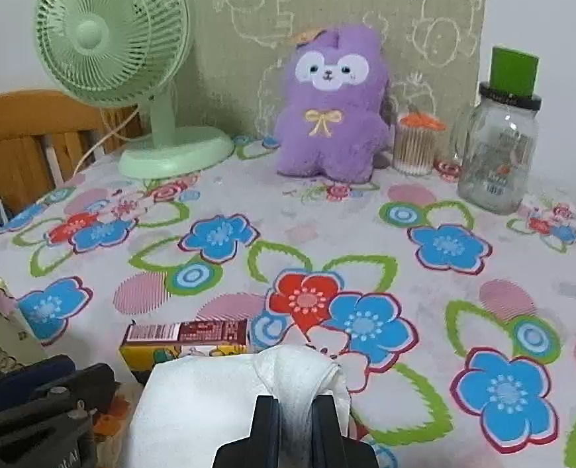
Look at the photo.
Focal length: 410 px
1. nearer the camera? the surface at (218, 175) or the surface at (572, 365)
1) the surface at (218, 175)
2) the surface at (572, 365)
2
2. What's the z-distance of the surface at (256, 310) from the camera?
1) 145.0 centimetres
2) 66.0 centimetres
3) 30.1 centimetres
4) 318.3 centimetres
3
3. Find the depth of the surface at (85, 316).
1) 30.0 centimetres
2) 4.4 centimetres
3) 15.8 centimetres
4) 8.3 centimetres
1
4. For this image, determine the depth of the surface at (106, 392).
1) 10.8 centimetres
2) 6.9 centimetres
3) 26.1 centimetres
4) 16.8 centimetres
4
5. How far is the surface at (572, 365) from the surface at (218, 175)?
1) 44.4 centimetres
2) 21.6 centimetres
1
